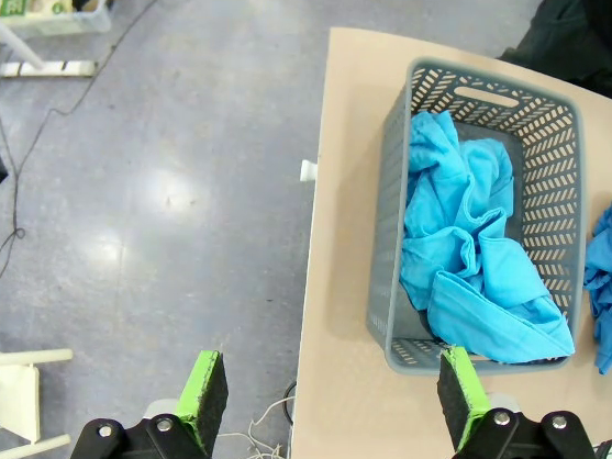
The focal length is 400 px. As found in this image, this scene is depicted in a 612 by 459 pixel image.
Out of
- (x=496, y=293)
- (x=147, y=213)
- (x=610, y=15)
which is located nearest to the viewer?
(x=496, y=293)

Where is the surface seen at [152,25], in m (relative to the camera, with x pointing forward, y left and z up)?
(1.352, 0.613, 0.800)

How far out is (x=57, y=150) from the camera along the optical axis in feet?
4.25

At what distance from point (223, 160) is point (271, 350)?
0.66 meters

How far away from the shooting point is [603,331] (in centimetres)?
44.8

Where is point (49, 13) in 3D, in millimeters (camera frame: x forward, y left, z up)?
(1265, 1097, 910)

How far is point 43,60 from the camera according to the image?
4.136ft

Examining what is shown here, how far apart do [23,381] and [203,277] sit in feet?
2.51

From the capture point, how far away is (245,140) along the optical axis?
4.370ft

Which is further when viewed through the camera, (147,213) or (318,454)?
(147,213)

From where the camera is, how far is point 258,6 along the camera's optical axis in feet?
4.52

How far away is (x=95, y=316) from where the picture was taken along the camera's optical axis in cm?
126.0

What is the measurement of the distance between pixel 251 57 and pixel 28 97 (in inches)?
37.66

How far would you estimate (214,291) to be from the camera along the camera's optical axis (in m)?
1.29

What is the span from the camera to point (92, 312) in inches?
49.66

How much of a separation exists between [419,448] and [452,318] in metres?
0.20

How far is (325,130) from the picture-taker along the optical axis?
1.546 feet

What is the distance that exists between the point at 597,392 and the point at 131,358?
1343 millimetres

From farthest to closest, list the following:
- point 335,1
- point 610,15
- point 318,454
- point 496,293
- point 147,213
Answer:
point 335,1 > point 147,213 > point 610,15 > point 318,454 > point 496,293

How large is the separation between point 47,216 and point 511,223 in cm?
147.4

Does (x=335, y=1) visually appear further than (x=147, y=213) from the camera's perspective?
Yes

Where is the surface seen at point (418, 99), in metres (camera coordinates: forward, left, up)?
(0.430, -0.128, 0.150)

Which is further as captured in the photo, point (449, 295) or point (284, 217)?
point (284, 217)
